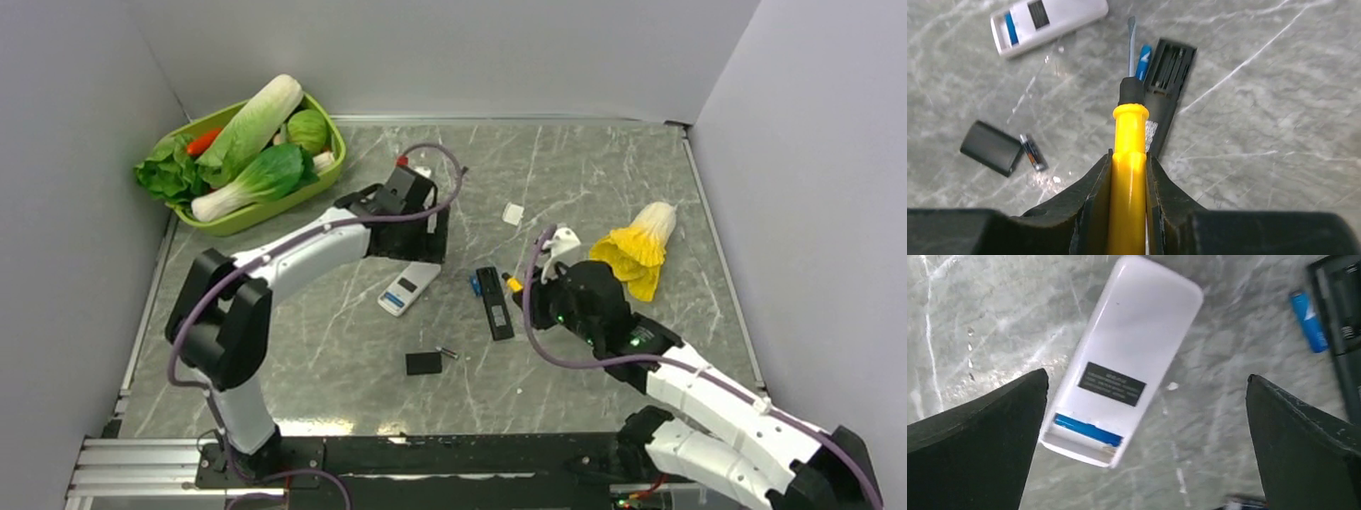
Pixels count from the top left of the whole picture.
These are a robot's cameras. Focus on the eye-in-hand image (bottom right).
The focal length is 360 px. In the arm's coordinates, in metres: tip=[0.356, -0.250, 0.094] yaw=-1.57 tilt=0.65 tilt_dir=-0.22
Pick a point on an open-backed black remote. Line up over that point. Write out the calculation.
Open-backed black remote: pixel (1354, 357)
Spot straight below the gripper: (1134, 343)
Error right in the picture ≈ 0.142 m
Error up in the picture ≈ -0.014 m
Picture right, in the arm's axes = (cos(yaw), sin(yaw)) = (cos(-1.57), sin(-1.57)) = (0.001, -1.000)
Picture up, in the arm's axes = (-sin(yaw), cos(yaw)) = (1.000, 0.001)
Move = error right × picture right + error up × picture up = 0.142 × (0.001, -1.000) + (-0.014) × (1.000, 0.001) = (-0.014, -0.142) m
New position = tip + move = (0.356, -0.250) + (-0.014, -0.142) = (0.342, -0.392) m
Length of the move = √((-0.014)² + (-0.142)²) = 0.143 m
Already lined up (within 0.02 m)? 0.143 ≥ 0.02, so no
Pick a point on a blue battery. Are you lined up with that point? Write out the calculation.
Blue battery: pixel (1310, 320)
Spot straight below the gripper: (1134, 343)
Error right in the picture ≈ 0.110 m
Error up in the picture ≈ 0.010 m
Picture right, in the arm's axes = (cos(yaw), sin(yaw)) = (cos(-1.57), sin(-1.57)) = (0.001, -1.000)
Picture up, in the arm's axes = (-sin(yaw), cos(yaw)) = (1.000, 0.001)
Move = error right × picture right + error up × picture up = 0.110 × (0.001, -1.000) + 0.010 × (1.000, 0.001) = (0.010, -0.110) m
New position = tip + move = (0.356, -0.250) + (0.010, -0.110) = (0.366, -0.360) m
Length of the move = √(0.010² + (-0.110)²) = 0.110 m
Lined up (within 0.02 m)? 0.110 ≥ 0.02, so no
